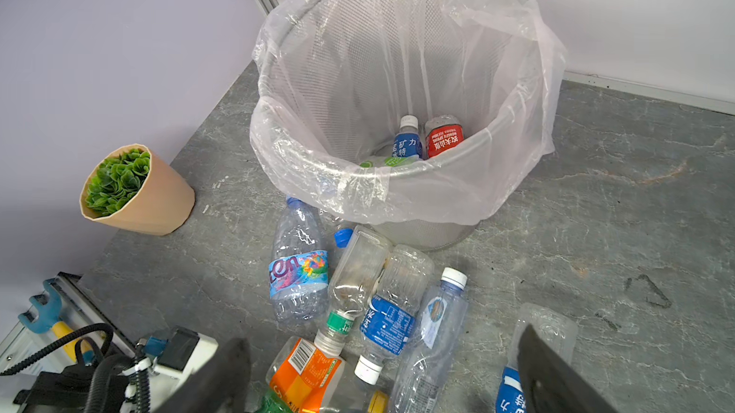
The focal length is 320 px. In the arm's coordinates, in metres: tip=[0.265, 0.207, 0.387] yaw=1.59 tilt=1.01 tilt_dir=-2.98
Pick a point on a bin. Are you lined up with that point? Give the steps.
Bin: pixel (423, 37)
Going straight down, the gripper lands at: (444, 368)
Gap right in the image ≈ 0.021 m (as if seen from straight overhead; perspective puts the point's pixel left of the landing spot)
Gap up in the image ≈ 0.347 m
Image right, in the arm's axes = (cos(yaw), sin(yaw)) = (cos(1.59), sin(1.59)) = (-0.019, 1.000)
Image up, in the arm's axes = (-sin(yaw), cos(yaw)) = (-1.000, -0.019)
Move = gap right × image right + gap up × image up = 0.021 × (-0.019, 1.000) + 0.347 × (-1.000, -0.019) = (-0.347, 0.014) m
New position = tip + move = (0.265, 0.207) + (-0.347, 0.014) = (-0.082, 0.221) m
Distance to move = √((-0.347)² + 0.014²) = 0.347 m
Lined up (within 0.02 m)? 0.347 ≥ 0.02, so no
